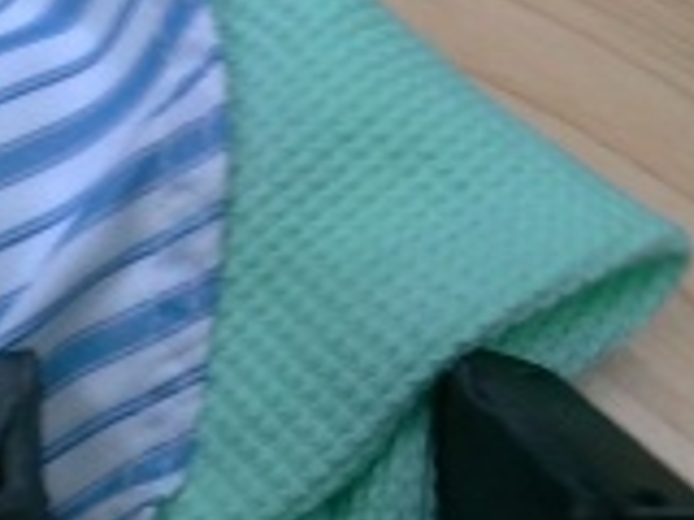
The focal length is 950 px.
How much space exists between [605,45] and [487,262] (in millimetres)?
72

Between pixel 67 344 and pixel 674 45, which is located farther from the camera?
pixel 674 45

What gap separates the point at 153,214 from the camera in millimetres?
95

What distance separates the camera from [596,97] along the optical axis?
14.7cm

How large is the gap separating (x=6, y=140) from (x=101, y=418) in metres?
0.034

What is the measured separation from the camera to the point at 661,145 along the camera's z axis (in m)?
0.144

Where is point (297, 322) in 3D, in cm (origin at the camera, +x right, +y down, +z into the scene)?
(-0.5, 0.6, 9.0)

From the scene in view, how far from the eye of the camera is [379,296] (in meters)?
0.090

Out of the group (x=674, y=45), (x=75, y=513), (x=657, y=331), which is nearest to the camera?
(x=75, y=513)

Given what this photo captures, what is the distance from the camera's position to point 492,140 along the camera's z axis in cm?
9.9

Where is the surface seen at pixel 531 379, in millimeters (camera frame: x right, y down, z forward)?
(16, 11, 87)

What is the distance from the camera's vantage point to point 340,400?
0.087 meters

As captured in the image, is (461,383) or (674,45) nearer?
(461,383)

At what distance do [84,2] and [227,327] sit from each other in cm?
4.5

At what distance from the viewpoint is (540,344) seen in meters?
0.096

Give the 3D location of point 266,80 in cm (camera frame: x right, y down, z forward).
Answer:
(-0.9, -1.9, 10.0)

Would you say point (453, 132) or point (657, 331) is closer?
point (453, 132)

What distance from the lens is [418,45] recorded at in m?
0.105

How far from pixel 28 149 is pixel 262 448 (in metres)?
0.042

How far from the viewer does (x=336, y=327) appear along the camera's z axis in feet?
0.294

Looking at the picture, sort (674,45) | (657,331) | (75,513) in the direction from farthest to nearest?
1. (674,45)
2. (657,331)
3. (75,513)

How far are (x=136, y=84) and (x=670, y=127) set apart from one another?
7.9 centimetres
